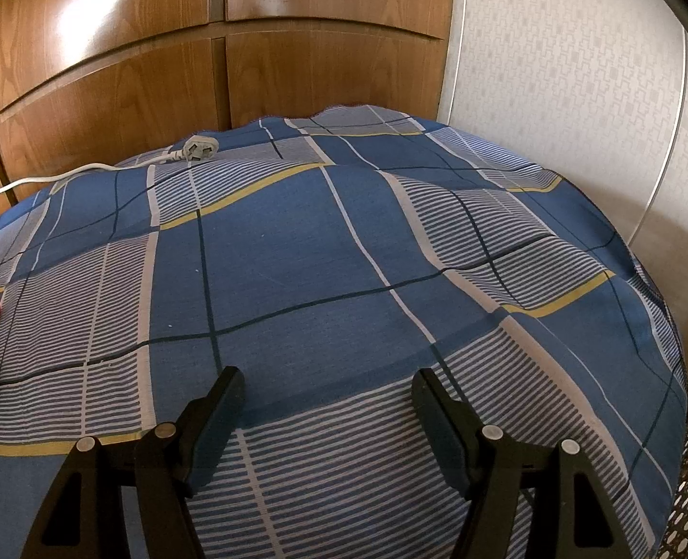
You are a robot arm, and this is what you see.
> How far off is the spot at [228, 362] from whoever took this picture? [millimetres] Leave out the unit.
120
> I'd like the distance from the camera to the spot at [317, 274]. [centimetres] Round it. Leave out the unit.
16
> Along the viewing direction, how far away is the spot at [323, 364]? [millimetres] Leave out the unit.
124
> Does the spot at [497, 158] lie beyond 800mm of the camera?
Nope
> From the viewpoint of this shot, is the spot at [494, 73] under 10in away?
Nope
